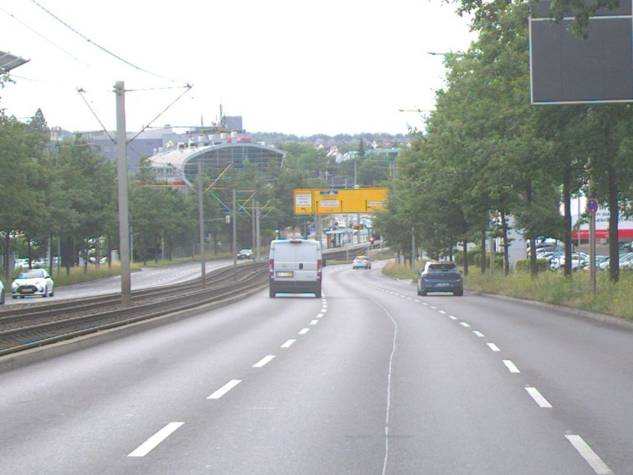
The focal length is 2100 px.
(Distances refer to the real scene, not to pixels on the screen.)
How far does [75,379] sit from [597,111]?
101 ft

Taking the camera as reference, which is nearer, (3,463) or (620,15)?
(3,463)

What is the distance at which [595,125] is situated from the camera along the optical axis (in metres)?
56.5

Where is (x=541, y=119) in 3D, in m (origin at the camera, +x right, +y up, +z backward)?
(6.21, 3.26, -57.79)

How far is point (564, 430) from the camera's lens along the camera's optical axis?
687 inches

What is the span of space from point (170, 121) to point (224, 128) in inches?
71.6

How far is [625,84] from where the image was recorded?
47668mm

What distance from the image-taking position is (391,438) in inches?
653

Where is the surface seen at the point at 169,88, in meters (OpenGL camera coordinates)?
(-4.89, 4.95, -70.32)

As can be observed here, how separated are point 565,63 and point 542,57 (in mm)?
2451

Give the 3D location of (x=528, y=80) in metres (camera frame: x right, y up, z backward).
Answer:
(5.84, 4.28, -57.55)

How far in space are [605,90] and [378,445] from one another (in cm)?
3276

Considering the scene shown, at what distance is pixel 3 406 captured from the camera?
19.7 metres

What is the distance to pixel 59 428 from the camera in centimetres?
1761

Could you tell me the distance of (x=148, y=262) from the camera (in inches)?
2774

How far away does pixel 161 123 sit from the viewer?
69967 mm

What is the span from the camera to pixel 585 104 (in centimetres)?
4755

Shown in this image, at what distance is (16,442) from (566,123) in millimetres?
34983

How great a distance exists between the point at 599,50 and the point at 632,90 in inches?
46.7
